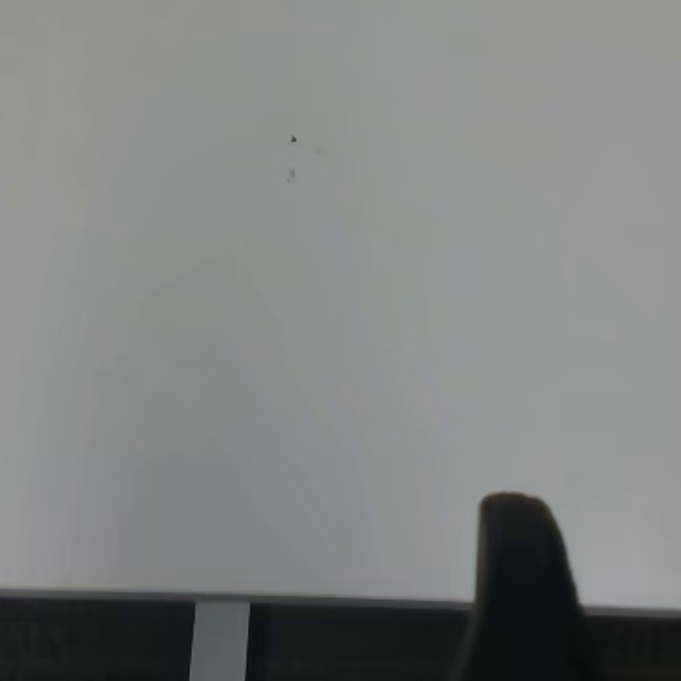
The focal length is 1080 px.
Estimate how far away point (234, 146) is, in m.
0.554
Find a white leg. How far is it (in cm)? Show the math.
Position in the image: (219, 658)
Edge pixels: (190, 668), (245, 672)
Size in pixels = √((245 − 190)² + (672 − 668)²) = 55 px
Real size ≈ 6.2 cm
Distance from the camera = focal length × real size ÷ size in pixels = 1080 × 6.2 ÷ 55 = 121.7 cm
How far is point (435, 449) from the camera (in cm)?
47.9
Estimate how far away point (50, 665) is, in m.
1.249
